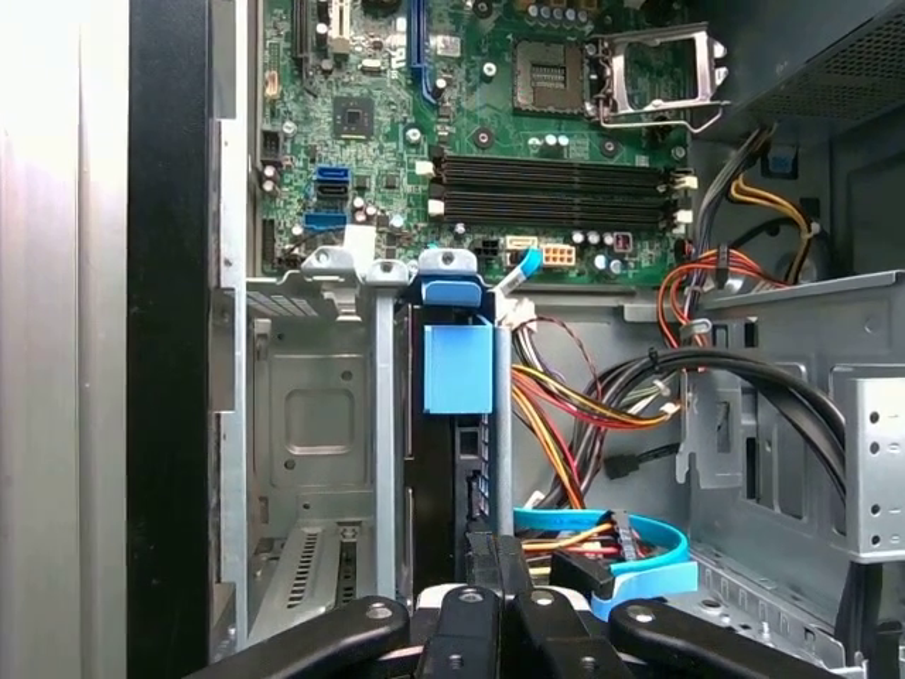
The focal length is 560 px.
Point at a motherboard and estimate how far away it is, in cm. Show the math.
Position in the image: (426, 123)
Edge pixels: (260, 143), (686, 143)
Span in pixels = 686 − 260 = 426 px
Actual span ≈ 23.9 cm
Distance from the camera = focal length × actual span ÷ span in pixels = 560 × 23.9 ÷ 426 = 31.4 cm
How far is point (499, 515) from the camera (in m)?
0.17
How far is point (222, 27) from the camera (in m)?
0.14
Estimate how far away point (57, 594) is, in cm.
28.8
